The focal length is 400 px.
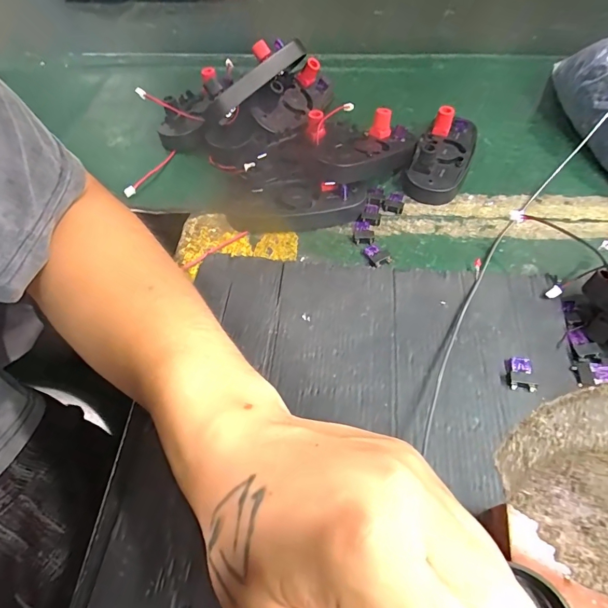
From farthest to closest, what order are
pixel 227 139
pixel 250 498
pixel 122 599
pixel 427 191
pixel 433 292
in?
pixel 227 139 > pixel 427 191 > pixel 433 292 > pixel 122 599 > pixel 250 498

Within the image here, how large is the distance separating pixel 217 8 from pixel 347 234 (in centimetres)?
55.7

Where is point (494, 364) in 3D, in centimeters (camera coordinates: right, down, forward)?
(12.2, 3.9, 25.9)

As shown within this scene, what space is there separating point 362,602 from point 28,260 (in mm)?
242

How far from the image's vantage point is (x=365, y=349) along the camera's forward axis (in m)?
0.271

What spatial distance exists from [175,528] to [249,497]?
10.4 centimetres

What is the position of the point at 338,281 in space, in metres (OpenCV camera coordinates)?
(0.026, -0.016, 0.302)

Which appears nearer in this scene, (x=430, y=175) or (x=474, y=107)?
(x=430, y=175)

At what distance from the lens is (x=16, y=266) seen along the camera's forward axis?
232 millimetres

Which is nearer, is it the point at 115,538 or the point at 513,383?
the point at 115,538

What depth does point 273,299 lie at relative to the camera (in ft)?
0.955

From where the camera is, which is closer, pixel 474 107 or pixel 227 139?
pixel 227 139

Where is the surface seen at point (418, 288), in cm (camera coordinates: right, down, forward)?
(8.4, -1.2, 29.6)

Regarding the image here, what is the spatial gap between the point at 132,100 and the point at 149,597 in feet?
1.622

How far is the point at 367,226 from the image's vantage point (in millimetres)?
329

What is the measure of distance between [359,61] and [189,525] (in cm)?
51.6

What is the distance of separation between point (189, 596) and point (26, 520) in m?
0.182

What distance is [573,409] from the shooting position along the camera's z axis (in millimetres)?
135

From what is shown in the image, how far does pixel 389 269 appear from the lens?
1.006ft

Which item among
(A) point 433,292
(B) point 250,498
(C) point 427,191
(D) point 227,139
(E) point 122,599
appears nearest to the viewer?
(B) point 250,498

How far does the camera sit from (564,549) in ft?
0.552

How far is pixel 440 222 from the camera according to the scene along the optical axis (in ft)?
1.103

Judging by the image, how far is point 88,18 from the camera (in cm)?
117.9
